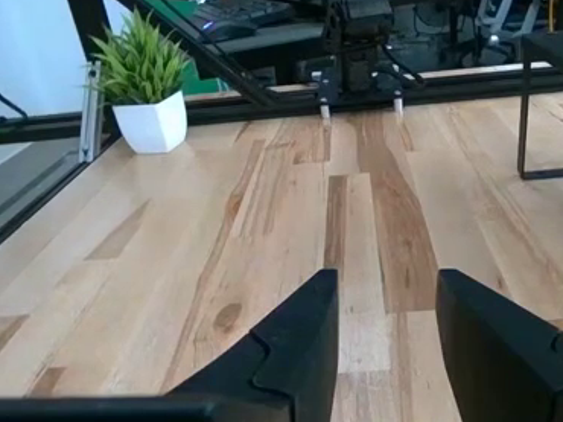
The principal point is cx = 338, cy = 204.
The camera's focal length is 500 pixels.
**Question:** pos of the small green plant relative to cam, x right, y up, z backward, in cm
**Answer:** (-24.4, 17.5, -58.2)

